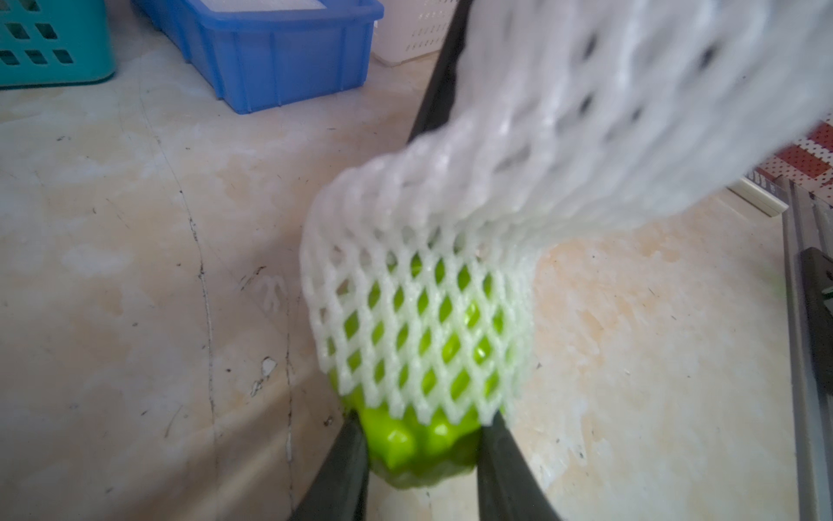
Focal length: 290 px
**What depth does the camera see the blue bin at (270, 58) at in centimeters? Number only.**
19

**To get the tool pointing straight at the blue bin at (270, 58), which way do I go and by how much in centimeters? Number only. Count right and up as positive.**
(-10, +11)

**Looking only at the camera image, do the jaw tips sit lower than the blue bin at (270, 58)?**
yes

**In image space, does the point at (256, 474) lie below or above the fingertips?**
below

